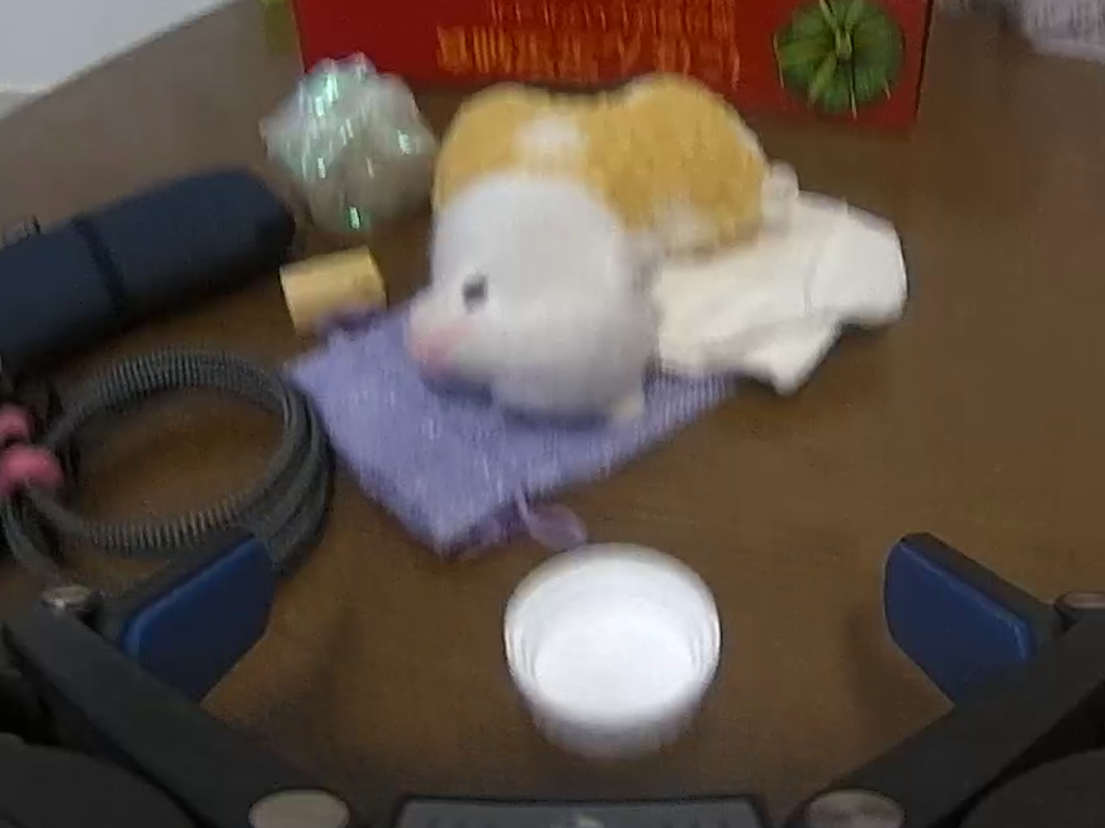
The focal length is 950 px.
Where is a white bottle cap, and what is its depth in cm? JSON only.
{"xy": [612, 647], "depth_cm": 17.0}
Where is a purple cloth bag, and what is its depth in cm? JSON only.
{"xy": [504, 444], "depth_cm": 23.3}
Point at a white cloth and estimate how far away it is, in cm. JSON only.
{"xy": [796, 292], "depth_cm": 26.5}
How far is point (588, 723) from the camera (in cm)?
15.7
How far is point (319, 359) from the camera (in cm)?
26.6
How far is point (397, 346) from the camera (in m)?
0.268
